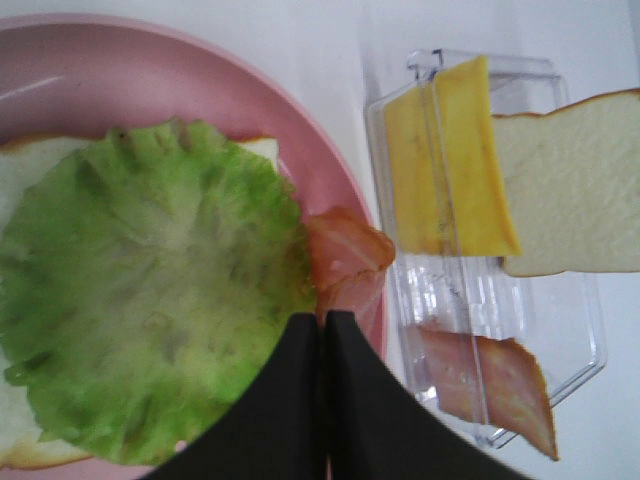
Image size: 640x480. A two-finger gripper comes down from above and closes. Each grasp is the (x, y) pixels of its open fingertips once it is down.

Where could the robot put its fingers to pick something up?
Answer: [[497, 316], [503, 453]]

